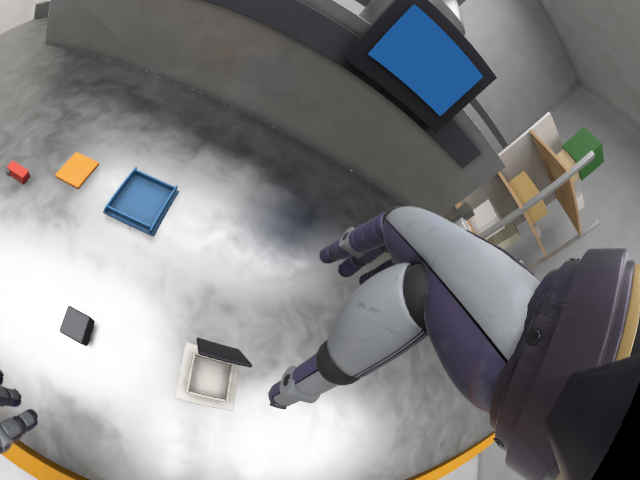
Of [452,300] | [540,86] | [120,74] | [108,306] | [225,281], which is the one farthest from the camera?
[540,86]

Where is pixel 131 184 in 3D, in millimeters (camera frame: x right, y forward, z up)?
(-287, 286, 85)

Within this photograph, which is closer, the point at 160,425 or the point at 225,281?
the point at 160,425

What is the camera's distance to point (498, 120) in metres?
2.355

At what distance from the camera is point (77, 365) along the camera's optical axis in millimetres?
145

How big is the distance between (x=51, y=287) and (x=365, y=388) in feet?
1.572

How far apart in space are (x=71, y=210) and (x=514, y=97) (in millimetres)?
3835

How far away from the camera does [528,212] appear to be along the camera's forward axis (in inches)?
51.11

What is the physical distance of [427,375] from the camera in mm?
437

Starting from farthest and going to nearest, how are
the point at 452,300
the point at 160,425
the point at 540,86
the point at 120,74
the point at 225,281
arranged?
the point at 540,86, the point at 120,74, the point at 225,281, the point at 160,425, the point at 452,300

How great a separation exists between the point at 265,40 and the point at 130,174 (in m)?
0.392

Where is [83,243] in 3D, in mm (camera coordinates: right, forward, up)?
(-309, 210, -5)

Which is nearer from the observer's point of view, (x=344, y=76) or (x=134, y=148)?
(x=134, y=148)

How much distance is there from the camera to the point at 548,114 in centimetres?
101.7

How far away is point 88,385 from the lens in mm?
143

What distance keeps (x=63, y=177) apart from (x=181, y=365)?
330 mm

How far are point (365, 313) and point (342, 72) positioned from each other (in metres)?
0.550

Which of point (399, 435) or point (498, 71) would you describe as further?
point (498, 71)

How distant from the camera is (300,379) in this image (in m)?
0.110

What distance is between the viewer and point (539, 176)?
1441 mm

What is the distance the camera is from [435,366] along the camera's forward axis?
465 mm

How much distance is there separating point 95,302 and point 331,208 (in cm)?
46.9

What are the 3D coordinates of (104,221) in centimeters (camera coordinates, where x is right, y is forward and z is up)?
(-29.7, 24.2, 2.5)
